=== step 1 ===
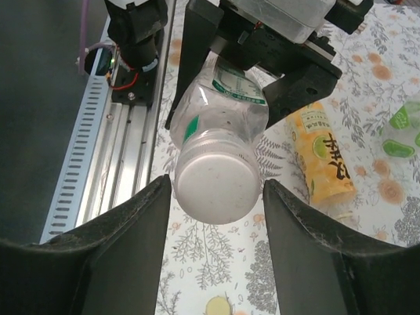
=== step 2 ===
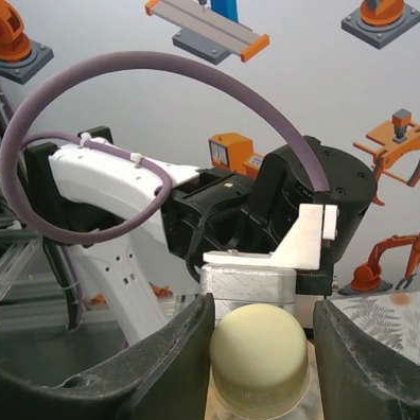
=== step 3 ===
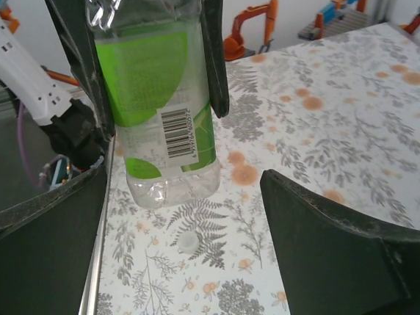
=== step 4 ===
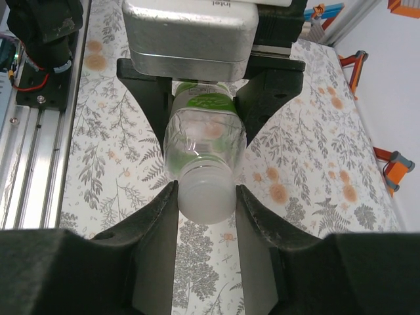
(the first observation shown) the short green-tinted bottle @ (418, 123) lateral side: Right.
